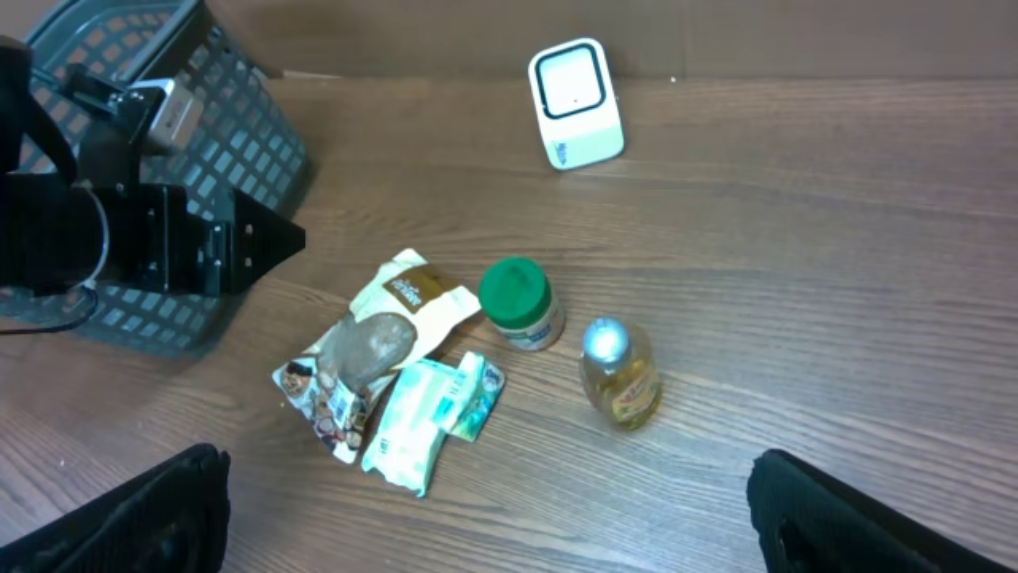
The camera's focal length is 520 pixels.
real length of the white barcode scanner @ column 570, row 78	5.5 inches
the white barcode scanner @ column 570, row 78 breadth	3.5 inches
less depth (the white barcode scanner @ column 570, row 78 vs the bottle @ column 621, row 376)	The bottle
